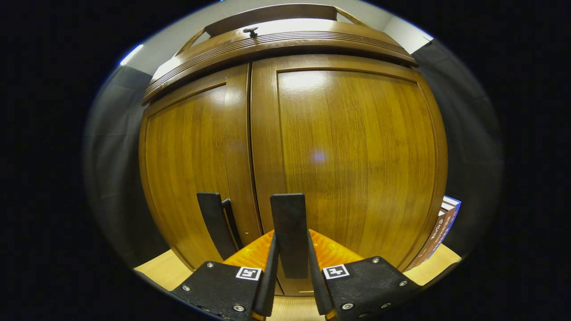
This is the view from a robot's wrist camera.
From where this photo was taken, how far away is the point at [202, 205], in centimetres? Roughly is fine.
About 14 centimetres.
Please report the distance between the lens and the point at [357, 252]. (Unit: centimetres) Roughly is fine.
About 17 centimetres.
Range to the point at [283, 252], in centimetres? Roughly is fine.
About 12 centimetres.
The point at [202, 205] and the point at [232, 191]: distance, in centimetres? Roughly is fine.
About 4 centimetres.
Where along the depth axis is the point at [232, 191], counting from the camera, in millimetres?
About 169 millimetres.
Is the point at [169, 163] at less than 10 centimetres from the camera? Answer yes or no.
No.
